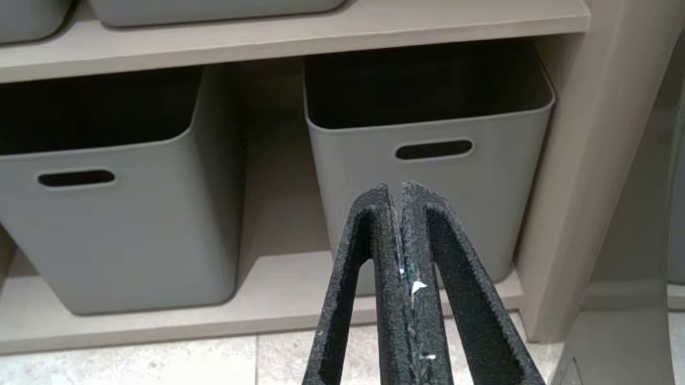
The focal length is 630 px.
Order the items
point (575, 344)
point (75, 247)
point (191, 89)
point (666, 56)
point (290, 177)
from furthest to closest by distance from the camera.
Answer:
point (290, 177) > point (191, 89) > point (75, 247) > point (575, 344) > point (666, 56)

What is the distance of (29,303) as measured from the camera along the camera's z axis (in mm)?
865

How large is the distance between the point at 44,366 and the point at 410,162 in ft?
1.86

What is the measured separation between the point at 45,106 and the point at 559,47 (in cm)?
63.7

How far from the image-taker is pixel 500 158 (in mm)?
675

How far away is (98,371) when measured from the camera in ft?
2.73

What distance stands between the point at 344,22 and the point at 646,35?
9.77 inches

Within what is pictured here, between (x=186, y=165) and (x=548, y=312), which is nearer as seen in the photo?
(x=186, y=165)

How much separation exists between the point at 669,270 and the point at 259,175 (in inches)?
27.21

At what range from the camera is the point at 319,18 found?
57.6cm

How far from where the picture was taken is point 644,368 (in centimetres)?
49.4

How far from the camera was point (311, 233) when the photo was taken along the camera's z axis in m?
0.93

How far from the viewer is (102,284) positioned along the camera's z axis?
0.79m

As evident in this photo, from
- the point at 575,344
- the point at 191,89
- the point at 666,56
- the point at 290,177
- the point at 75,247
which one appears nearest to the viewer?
the point at 666,56

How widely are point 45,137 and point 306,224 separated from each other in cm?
37.0

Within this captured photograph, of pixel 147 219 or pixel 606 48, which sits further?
pixel 147 219

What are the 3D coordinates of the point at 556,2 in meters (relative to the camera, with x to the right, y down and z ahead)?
(0.188, -0.168, 0.573)

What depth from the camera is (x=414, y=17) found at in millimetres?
570

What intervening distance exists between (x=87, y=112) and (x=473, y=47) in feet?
1.81

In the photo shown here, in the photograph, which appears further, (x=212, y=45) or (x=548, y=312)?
(x=548, y=312)

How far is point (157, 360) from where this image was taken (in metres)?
0.84

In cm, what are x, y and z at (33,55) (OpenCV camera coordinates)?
(-27.0, -11.9, 56.2)

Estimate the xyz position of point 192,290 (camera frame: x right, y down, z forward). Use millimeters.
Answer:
(-195, 127, 820)
